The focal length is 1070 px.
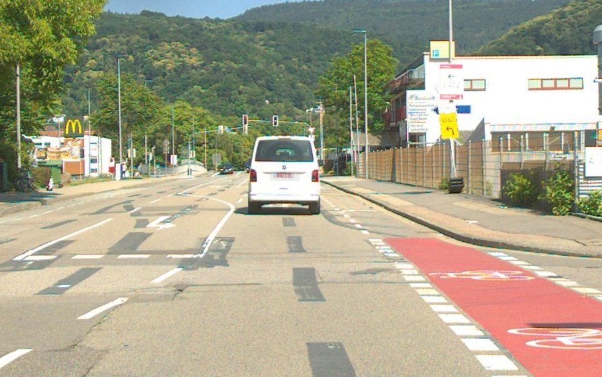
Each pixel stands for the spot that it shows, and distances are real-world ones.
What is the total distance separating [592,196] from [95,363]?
1661cm

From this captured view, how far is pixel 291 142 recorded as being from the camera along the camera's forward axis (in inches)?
1066

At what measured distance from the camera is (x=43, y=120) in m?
55.5

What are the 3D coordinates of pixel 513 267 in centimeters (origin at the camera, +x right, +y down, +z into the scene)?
(291, 103, 1458)

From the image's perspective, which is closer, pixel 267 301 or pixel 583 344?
pixel 583 344

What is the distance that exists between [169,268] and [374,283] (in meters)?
3.39

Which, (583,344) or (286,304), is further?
(286,304)

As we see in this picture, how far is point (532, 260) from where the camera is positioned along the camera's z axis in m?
15.6

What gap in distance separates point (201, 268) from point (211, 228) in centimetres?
755

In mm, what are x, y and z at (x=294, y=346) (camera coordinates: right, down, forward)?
(-53, 1201, 8611)

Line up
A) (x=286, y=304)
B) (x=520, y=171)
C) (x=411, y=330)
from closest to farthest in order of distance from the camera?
(x=411, y=330) → (x=286, y=304) → (x=520, y=171)

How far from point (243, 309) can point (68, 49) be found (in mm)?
27909

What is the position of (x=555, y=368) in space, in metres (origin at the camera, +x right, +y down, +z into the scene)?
(1.80, 1.22, 7.58)

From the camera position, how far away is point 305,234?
67.9 feet

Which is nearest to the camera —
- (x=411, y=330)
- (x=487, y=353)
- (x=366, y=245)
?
(x=487, y=353)

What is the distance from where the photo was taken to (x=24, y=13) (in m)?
35.0

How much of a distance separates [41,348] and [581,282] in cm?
688

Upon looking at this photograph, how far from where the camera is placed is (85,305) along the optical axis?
11.1 meters

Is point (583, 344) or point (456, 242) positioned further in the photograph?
point (456, 242)

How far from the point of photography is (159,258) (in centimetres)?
1657

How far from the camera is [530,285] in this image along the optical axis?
12544 millimetres

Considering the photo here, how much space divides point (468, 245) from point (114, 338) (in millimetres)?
10411

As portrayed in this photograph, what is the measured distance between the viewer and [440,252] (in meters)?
16.9
